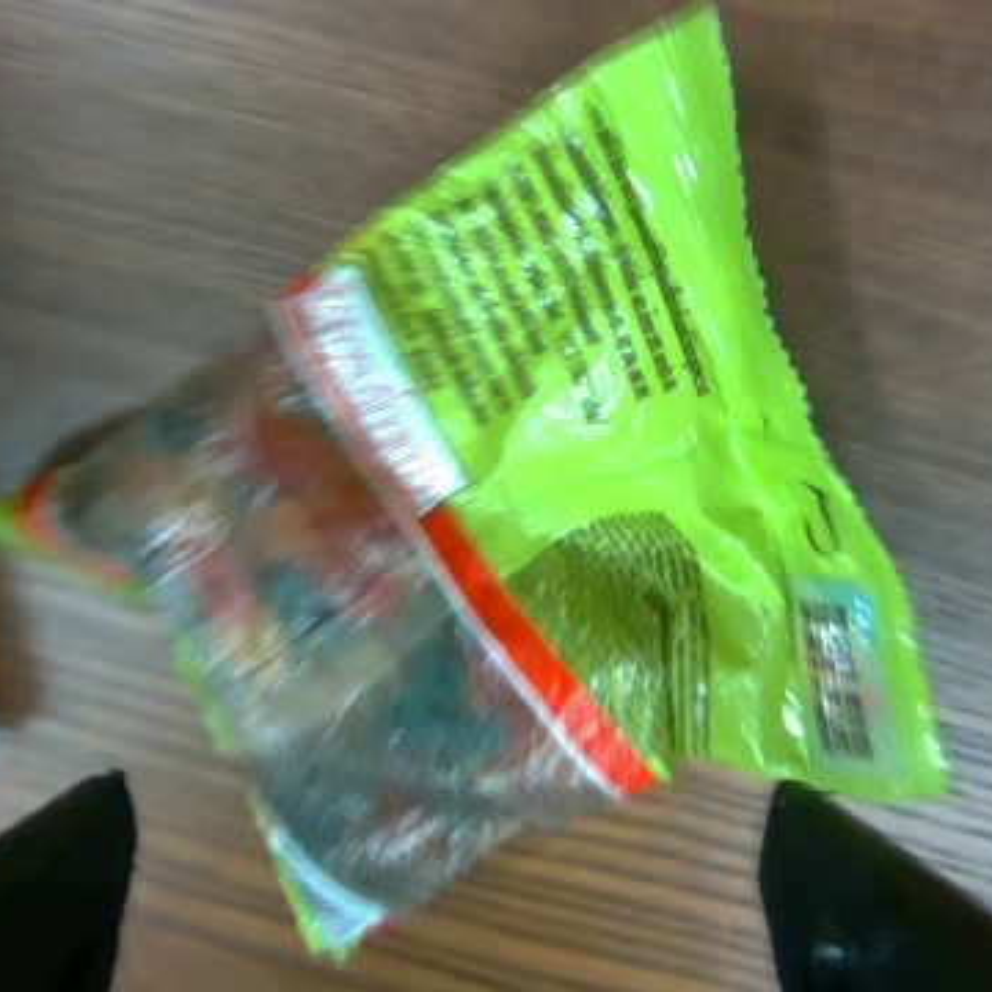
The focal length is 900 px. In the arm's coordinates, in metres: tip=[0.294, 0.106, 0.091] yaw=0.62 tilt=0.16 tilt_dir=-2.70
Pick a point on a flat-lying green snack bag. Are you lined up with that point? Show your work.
Flat-lying green snack bag: at (538, 356)
Where the gripper would land: (509, 537)
Error right in the picture ≈ 0.003 m
Error up in the picture ≈ 0.032 m
Picture right, in the arm's axes = (cos(yaw), sin(yaw)) = (cos(0.62), sin(0.62)) = (0.814, 0.581)
Picture up, in the arm's axes = (-sin(yaw), cos(yaw)) = (-0.581, 0.814)
Move = error right × picture right + error up × picture up = 0.003 × (0.814, 0.581) + 0.032 × (-0.581, 0.814) = (-0.016, 0.028) m
Goal = tip + move = (0.294, 0.106) + (-0.016, 0.028) = (0.278, 0.134) m
Length of the move = √((-0.016)² + 0.028²) = 0.032 m
Lined up (within 0.02 m)? 0.032 ≥ 0.02, so no
